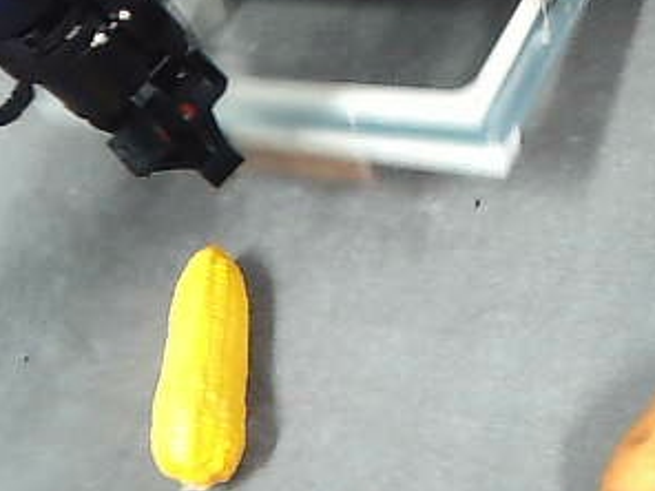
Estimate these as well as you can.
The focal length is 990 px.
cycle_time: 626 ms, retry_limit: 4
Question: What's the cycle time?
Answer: The cycle time is 626 ms.

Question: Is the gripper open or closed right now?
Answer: I can't tell for sure from this view whether the gripper is open or closed.

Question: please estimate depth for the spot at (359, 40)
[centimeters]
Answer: 62.1

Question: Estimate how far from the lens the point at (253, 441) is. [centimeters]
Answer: 50.0

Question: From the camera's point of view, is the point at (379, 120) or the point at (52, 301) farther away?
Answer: point at (52, 301)

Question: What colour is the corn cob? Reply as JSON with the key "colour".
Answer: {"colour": "yellow"}

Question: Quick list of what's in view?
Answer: Corn cob, black gripper, white-and-blue frame, partial orange-brown object, grey surface

